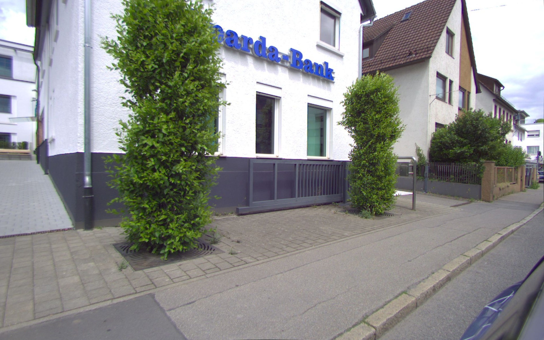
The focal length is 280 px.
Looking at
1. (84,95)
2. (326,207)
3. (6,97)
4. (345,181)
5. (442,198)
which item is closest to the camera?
(84,95)

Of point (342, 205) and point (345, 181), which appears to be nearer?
point (342, 205)

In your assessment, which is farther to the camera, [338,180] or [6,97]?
[6,97]

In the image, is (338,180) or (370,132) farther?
(338,180)

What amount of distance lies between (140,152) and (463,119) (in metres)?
15.7

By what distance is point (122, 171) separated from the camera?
392cm

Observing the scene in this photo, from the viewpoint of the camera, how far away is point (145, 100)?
3773 mm

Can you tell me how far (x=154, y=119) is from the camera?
12.1 feet

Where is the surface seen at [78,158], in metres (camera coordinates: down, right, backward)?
(-0.13, -3.34, -4.95)

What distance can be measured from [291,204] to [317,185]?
168cm

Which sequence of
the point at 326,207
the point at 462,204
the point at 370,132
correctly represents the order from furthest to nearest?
the point at 462,204 > the point at 326,207 > the point at 370,132

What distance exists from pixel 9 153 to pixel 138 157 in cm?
2505

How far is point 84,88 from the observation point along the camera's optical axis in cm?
502

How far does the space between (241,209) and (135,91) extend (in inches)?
149

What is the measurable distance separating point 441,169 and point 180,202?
14.3 m

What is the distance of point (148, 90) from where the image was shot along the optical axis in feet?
13.1

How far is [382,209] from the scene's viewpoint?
295 inches

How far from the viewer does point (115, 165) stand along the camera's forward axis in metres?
3.67

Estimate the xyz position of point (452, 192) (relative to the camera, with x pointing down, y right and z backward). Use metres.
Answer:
(1.22, 9.00, -13.73)

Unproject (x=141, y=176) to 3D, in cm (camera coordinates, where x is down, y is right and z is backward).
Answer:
(13, -168, -372)

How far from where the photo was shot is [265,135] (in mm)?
10777

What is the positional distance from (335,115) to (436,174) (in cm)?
798

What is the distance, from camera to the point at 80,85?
5.06 m
